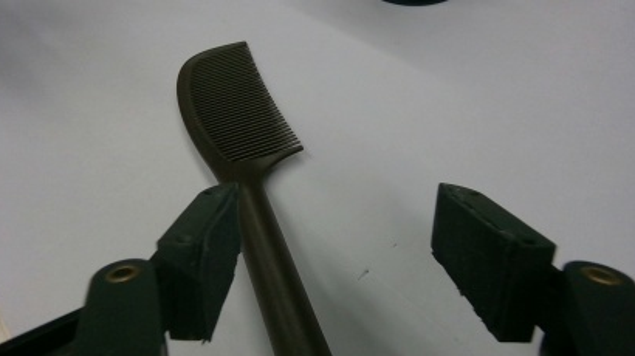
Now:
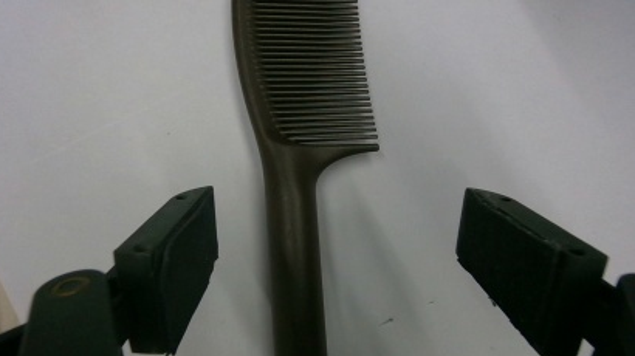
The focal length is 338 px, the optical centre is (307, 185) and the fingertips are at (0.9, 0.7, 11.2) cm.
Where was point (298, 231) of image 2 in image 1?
[256, 222]
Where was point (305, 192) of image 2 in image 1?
[256, 192]
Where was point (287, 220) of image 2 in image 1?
[244, 216]
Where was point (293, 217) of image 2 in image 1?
[249, 212]
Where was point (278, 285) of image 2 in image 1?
[252, 268]
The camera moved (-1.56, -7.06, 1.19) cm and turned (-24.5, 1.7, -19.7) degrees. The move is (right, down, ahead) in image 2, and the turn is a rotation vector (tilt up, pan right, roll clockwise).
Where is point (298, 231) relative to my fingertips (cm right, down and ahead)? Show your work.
Match in image 1: (256, 222)
Lens distortion: small
With the camera's turn undone = (256, 222) rotated by (24.5, -1.7, 19.7) degrees = (258, 53)
Disparity in y = 53 - 231 = -178 px
Pixels from centre = 53 - 185 = -132 px
Depth = (focal length * move down - pixels from centre * move ahead) / disparity = (338 * (-7.06) - (-132) * 1.19) / (-178) = (-2386.28 - (-157.08)) / (-178) = -2229.2 / (-178) = 12.5 cm
Right of the camera = (x - centre x) * depth / focal length = (298 - 307) * 12.5 / 338 = -0.3 cm
Down from the camera = (y - centre y) * depth / focal length = (231 - 185) * 12.5 / 338 = 1.7 cm
From the fingertips = (right, down, depth) - fingertips = (-0.3, 1.7, 12.5) - (0.9, 0.7, 11.2) = (-1.2, 1.0, 1.3) cm
Between the fingers? maybe
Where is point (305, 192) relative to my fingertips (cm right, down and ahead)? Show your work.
Match in image 1: (256, 192)
Lens distortion: small
With the camera's turn undone = (256, 192) rotated by (24.5, -1.7, 19.7) degrees = (268, 20)
Disparity in y = 20 - 192 = -172 px
Pixels from centre = 20 - 185 = -165 px
Depth = (focal length * move down - pixels from centre * move ahead) / disparity = (338 * (-7.06) - (-165) * 1.19) / (-172) = (-2386.28 - (-196.35)) / (-172) = -2189.93 / (-172) = 12.7 cm
Right of the camera = (x - centre x) * depth / focal length = (305 - 307) * 12.7 / 338 = -0.1 cm
Down from the camera = (y - centre y) * depth / focal length = (192 - 185) * 12.7 / 338 = 0.3 cm
From the fingertips = (right, down, depth) - fingertips = (-0.1, 0.3, 12.7) - (0.9, 0.7, 11.2) = (-1.0, -0.4, 1.5) cm
Between the fingers? no
